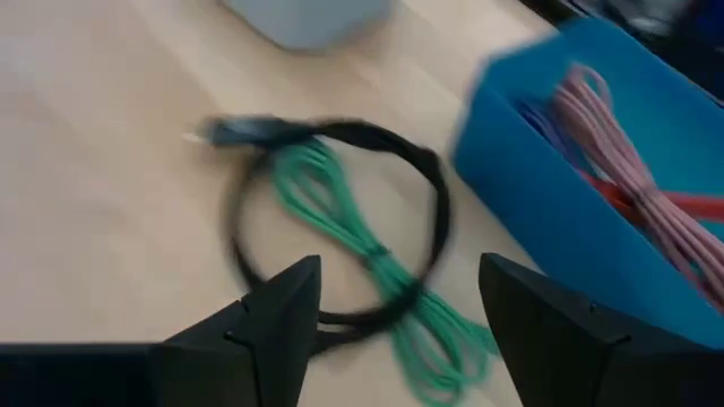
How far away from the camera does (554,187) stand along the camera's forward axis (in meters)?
0.17

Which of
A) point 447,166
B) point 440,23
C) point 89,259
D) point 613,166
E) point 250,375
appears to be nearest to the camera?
point 250,375

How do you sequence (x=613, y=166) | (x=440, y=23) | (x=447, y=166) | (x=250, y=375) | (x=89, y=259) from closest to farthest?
(x=250, y=375) < (x=89, y=259) < (x=613, y=166) < (x=447, y=166) < (x=440, y=23)

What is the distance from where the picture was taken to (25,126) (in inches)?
7.89

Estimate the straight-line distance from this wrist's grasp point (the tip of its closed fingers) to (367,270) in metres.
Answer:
0.09

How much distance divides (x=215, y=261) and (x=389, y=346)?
9.7 cm

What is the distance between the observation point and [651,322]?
0.511 ft

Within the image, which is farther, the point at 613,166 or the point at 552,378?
the point at 613,166

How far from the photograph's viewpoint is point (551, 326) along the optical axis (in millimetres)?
71

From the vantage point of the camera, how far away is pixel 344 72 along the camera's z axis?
26.4cm

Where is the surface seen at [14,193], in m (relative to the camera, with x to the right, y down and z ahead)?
(-0.178, -0.005, 0.182)

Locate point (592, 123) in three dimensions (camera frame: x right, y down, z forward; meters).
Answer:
(0.128, -0.046, 0.205)

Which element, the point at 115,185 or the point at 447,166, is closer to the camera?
the point at 115,185

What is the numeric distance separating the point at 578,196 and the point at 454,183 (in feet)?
0.27

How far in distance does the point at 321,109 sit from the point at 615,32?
19.0cm

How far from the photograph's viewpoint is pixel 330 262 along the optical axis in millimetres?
193

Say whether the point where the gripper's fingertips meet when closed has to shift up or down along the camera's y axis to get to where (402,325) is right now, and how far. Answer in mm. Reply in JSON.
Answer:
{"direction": "down", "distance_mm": 40}

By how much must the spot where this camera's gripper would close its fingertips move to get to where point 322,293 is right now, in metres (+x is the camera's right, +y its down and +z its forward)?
(-0.033, 0.027, 0.076)

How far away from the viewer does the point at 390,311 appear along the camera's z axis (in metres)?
0.17

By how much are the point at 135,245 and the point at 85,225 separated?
1.08 inches

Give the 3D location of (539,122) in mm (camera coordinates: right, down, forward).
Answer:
(102, -48, 214)

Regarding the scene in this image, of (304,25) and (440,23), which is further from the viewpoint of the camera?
(440,23)

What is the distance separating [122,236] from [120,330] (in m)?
0.05

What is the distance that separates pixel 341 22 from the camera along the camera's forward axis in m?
0.26

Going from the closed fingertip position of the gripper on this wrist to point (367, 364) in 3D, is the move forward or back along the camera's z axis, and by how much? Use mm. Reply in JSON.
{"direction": "forward", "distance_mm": 63}

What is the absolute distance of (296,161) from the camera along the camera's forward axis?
0.21 m

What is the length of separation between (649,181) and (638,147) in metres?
0.06
